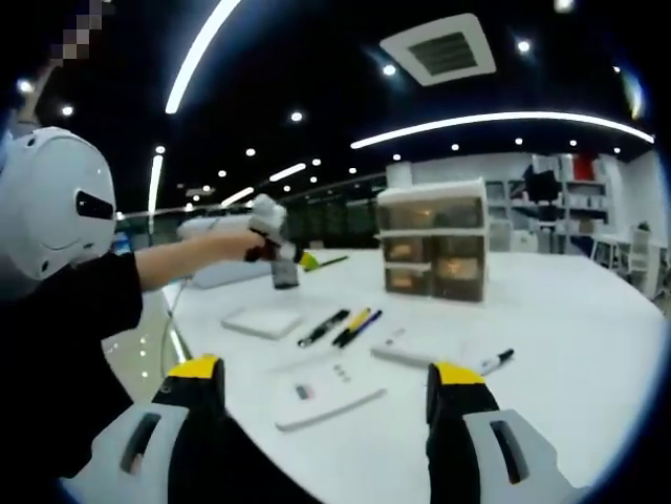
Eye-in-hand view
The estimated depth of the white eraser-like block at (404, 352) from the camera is 23.7cm.
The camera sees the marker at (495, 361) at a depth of 17.7cm.
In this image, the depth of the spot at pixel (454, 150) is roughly 425.8cm.
